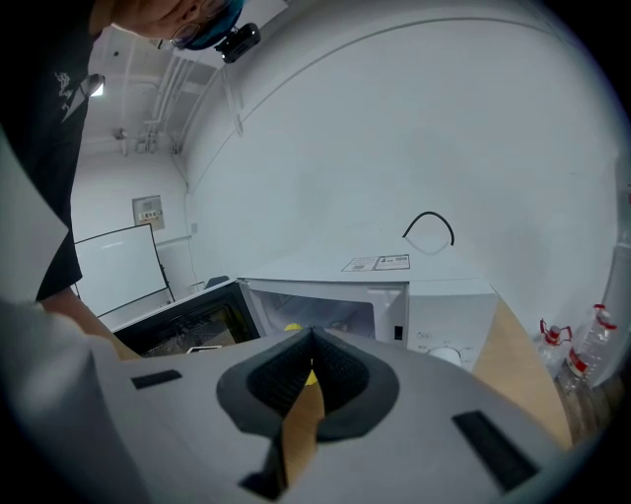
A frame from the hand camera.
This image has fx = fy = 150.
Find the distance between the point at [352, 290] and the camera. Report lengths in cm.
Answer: Estimated at 17.2 centimeters.
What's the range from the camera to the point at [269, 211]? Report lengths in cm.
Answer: 95.7 centimeters or so.
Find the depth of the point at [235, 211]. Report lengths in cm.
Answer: It's roughly 118.0 centimeters from the lens.
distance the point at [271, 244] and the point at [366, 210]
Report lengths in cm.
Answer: Around 67.7 centimeters.
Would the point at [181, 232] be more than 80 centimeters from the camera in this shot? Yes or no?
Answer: yes
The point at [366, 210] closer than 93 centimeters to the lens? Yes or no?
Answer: yes
